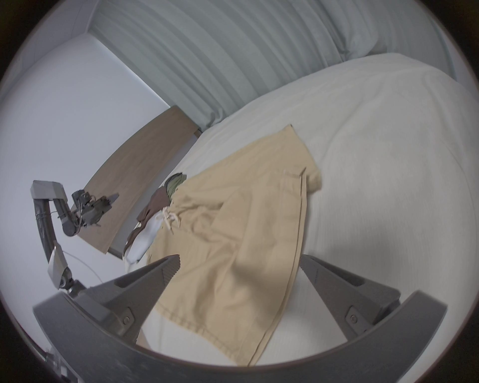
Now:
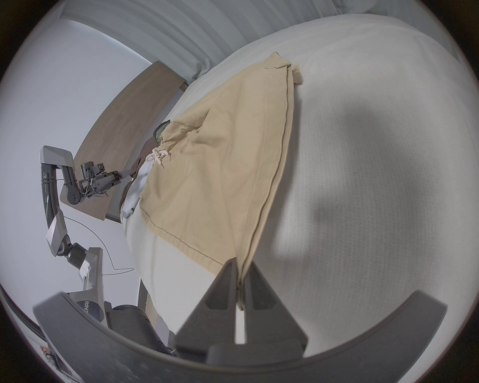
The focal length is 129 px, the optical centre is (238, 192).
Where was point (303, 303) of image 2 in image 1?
out of view
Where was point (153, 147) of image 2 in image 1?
[163, 203]
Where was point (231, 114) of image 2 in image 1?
[247, 227]
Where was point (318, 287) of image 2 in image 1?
out of view
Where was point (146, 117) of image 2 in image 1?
[159, 160]
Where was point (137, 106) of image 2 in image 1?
[152, 148]
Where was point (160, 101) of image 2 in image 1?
[174, 145]
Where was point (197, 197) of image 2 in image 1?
[210, 300]
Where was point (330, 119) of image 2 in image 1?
[346, 255]
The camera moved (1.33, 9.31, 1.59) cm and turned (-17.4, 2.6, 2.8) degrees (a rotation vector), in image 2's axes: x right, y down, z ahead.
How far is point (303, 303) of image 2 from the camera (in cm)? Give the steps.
Same point in image 1: out of view, so can't triangulate
Estimated depth ≈ 6.5 cm
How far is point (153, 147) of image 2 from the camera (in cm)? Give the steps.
Same point in image 1: (163, 203)
Lens distortion: too large to triangulate
Estimated depth ≈ 48.0 cm
